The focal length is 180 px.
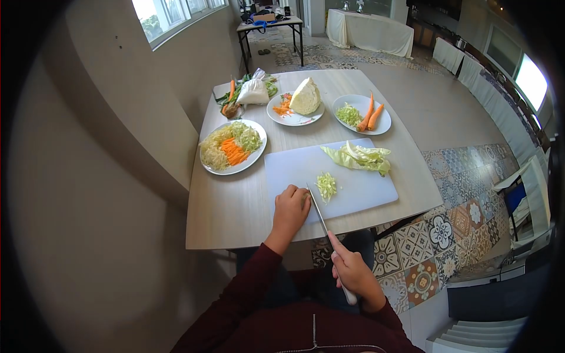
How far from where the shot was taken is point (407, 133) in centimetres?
54.8

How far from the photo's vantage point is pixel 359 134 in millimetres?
577

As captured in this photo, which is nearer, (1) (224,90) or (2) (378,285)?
(2) (378,285)

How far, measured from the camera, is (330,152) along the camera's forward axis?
20.03 inches

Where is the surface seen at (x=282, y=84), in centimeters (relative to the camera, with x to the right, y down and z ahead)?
(-1.4, -45.2, 75.7)

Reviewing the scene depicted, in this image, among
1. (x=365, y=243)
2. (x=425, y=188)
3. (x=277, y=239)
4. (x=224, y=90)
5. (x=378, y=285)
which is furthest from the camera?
(x=224, y=90)

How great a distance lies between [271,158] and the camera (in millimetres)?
534

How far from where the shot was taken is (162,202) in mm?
497

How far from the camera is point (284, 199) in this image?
41.7 cm

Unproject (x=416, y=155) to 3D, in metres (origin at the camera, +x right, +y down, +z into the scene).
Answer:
(0.449, -0.088, 0.498)

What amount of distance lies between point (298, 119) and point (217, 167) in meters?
0.313

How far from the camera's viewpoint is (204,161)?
1.734ft

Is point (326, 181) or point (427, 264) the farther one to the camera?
point (427, 264)

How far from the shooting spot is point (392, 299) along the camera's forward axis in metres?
0.823

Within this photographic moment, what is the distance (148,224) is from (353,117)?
76.0cm

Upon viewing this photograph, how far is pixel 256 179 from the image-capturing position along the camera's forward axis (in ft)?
1.682

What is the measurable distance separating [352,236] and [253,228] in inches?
16.57

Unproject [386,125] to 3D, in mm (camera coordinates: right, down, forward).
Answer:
(359, -199, 553)

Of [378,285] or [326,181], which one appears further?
[326,181]

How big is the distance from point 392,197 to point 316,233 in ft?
0.783

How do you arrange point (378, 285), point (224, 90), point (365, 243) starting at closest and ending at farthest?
point (378, 285)
point (365, 243)
point (224, 90)

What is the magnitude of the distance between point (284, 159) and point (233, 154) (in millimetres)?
155

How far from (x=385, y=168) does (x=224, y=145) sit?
19.34 inches
